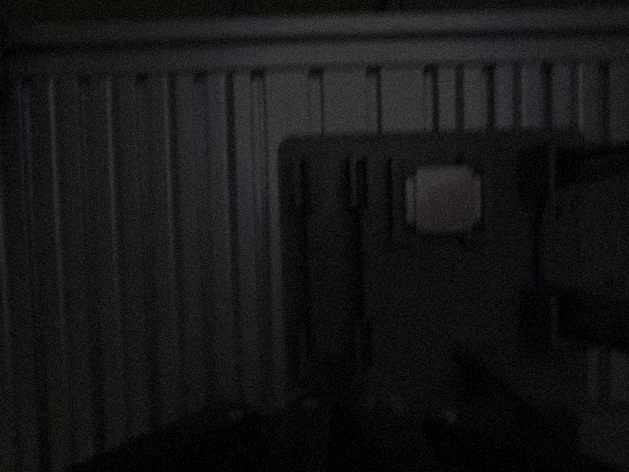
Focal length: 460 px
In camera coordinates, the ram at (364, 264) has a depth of 30.5 cm.
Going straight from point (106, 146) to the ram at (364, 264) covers 19.5 cm.
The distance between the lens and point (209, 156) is 31.7 cm.
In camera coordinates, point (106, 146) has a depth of 31.2 cm.
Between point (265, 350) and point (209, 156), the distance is 14.0 cm.
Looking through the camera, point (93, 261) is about 31.5 cm away.
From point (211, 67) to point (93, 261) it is 15.8 cm.
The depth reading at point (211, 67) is 31.4 cm.
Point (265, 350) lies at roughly 32.1 cm from the camera.
